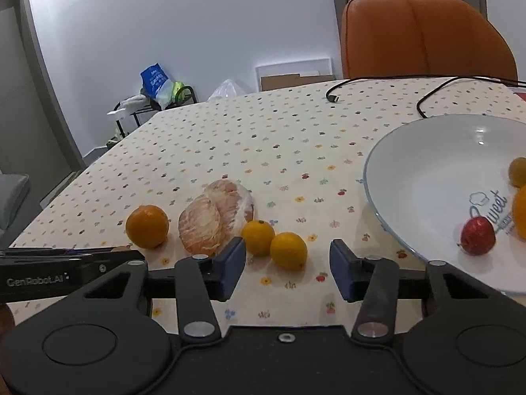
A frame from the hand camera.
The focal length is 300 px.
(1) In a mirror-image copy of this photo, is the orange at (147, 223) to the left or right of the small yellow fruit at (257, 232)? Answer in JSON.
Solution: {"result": "right"}
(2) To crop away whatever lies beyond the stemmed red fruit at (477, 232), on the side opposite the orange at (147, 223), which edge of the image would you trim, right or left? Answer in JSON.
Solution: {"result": "right"}
